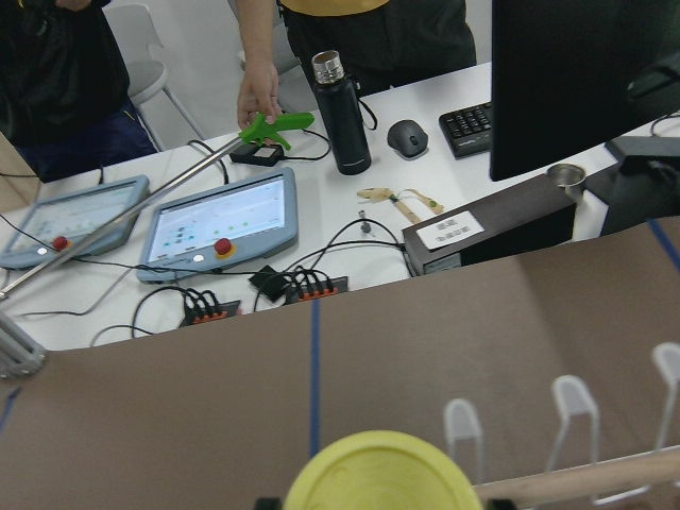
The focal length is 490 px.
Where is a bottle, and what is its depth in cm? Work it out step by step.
Pixel: (334, 89)
Edge pixels: (323, 53), (361, 172)
Apparent size = √((361 - 323)² + (172 - 53)²) = 125 px
True size ≈ 22.8 cm
Distance = focal length × true size / apparent size = 490 × 22.8 / 125 = 89.4 cm
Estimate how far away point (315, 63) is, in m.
0.825
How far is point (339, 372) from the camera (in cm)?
53.1
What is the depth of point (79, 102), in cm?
133.9
